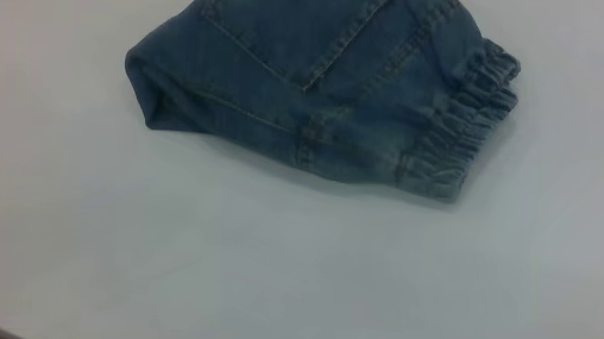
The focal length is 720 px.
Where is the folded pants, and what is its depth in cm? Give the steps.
Pixel: (321, 69)
Edges: (174, 16), (510, 112)
Size in the image = sqrt((510 - 174)^2 + (112 - 16)^2) = 349 px
Real size: about 27.2 cm
Distance = focal length * real size / size in the image = 720 * 27.2 / 349 = 56.1 cm
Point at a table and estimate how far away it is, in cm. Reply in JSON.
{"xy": [345, 306], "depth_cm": 47.2}
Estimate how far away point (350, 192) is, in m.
0.525
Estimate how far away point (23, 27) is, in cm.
67.2
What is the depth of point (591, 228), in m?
0.486
